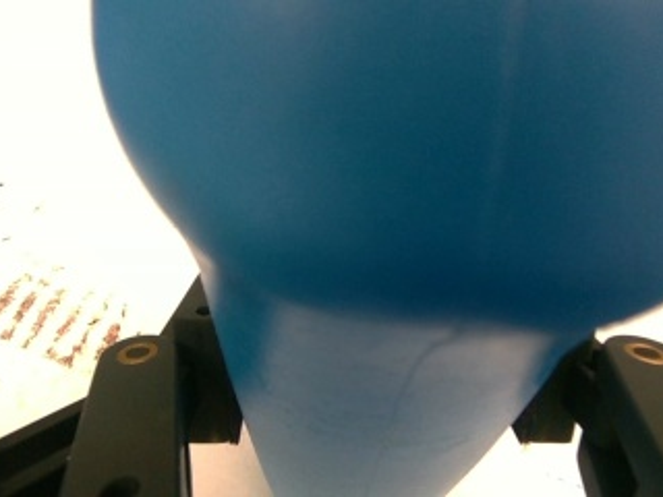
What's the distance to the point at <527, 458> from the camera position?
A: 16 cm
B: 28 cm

A

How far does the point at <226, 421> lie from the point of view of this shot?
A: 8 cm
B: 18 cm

A

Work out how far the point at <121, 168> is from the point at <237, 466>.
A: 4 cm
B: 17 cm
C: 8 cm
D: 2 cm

B

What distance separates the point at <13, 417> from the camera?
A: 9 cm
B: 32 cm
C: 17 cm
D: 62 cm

C

